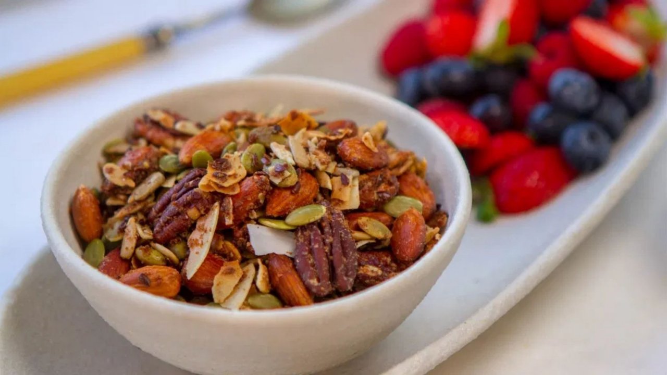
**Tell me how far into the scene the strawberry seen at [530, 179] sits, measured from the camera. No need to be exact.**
39 centimetres

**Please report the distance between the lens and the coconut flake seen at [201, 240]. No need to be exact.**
29 centimetres

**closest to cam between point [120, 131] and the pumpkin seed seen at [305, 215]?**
the pumpkin seed seen at [305, 215]

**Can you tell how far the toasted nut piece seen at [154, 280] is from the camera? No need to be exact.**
28 centimetres

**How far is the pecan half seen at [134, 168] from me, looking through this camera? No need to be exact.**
31 centimetres

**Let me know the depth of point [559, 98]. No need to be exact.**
41 centimetres

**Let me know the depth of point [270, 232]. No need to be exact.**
29 centimetres

